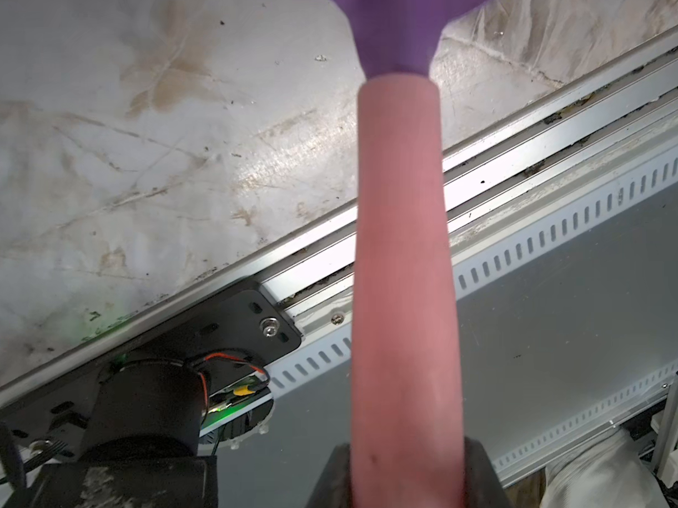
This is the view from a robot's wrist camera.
Tell me the distance from the viewpoint to the spot at x=522, y=463.
53.9cm
please estimate depth for the spot at x=644, y=84
23.2cm
For this photo, is the spot at x=224, y=207 or the spot at x=362, y=322 closer to the camera?
the spot at x=362, y=322
I want to know how far the spot at x=52, y=179 is from the camera.
22.1cm
Quick sanity check: the spot at x=474, y=305 more than 20cm out from the camera? (yes/no)
yes
